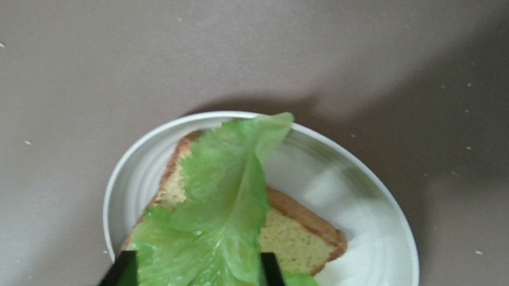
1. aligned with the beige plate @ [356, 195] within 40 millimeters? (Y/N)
N
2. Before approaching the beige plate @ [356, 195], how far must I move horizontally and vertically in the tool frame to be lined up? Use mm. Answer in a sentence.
The sideways and vertical offset from the gripper's axis to the beige plate @ [356, 195] is 86 millimeters to the right and 27 millimeters up.
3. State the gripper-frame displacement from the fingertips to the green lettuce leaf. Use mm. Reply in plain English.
Roughly 4 millimeters to the right, 1 millimeter up and 33 millimeters forward.
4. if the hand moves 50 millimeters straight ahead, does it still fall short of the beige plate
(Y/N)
N
